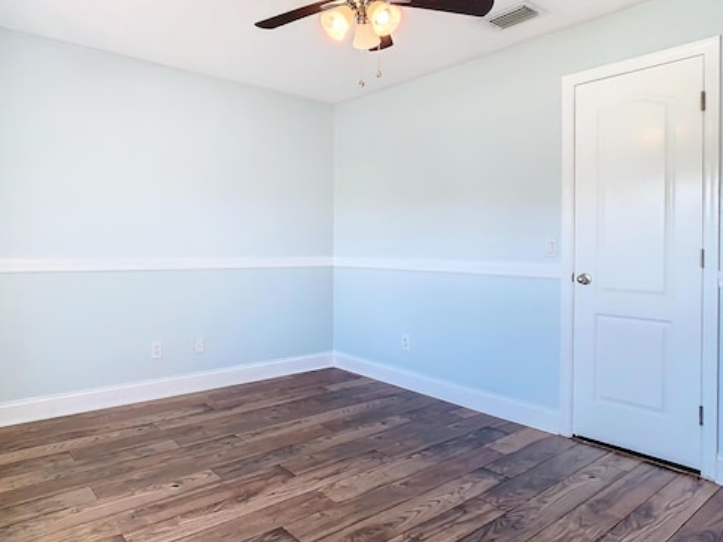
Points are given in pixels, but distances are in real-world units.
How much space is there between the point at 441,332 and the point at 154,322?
87.3 inches

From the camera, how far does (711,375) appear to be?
2.64 meters

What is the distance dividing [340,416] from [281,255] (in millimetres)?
1614

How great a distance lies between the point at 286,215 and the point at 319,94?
114 cm

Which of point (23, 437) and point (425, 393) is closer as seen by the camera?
point (23, 437)

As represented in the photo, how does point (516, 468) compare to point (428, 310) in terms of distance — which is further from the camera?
point (428, 310)

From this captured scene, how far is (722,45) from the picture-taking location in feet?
8.37

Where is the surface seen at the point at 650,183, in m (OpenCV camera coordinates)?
(1.59, -0.49, 2.81)

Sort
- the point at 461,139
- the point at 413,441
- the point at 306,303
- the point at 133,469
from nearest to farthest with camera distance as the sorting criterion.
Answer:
1. the point at 133,469
2. the point at 413,441
3. the point at 461,139
4. the point at 306,303

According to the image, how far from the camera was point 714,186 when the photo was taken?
102 inches

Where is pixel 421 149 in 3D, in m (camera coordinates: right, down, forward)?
(0.47, -0.98, 3.97)

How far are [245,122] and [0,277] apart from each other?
2.16 m

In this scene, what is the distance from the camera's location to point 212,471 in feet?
8.37

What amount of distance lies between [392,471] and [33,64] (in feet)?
11.0

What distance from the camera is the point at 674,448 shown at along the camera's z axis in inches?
110

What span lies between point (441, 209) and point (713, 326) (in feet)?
6.05

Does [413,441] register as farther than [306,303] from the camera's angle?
No

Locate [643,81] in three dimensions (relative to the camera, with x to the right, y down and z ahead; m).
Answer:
(1.56, -1.06, 2.81)

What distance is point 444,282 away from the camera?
3.85m

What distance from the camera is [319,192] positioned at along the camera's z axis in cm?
467

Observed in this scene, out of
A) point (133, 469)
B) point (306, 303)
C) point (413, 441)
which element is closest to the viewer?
point (133, 469)

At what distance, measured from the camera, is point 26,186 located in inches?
120

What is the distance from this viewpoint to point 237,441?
9.66 feet
